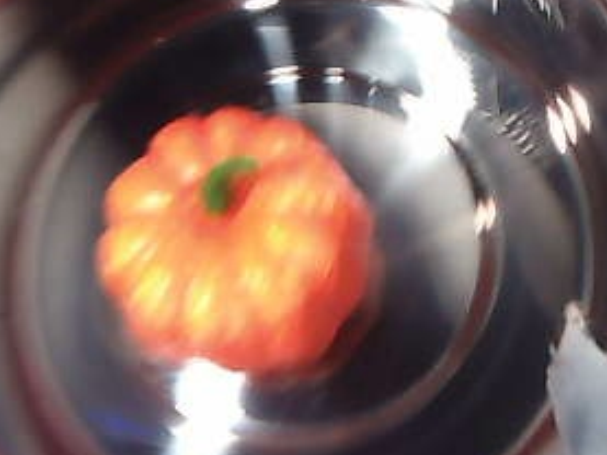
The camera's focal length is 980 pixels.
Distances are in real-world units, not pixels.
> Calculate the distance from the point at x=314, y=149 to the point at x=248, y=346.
Approximately 5.8 centimeters.
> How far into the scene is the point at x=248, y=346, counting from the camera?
Approximately 26.9 centimeters.
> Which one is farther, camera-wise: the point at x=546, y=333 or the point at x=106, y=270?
The point at x=546, y=333.
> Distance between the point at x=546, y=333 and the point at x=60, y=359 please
Approximately 15.4 centimeters.
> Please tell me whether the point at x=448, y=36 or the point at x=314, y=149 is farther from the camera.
The point at x=448, y=36.
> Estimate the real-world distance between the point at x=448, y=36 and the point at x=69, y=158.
Approximately 13.2 centimeters.
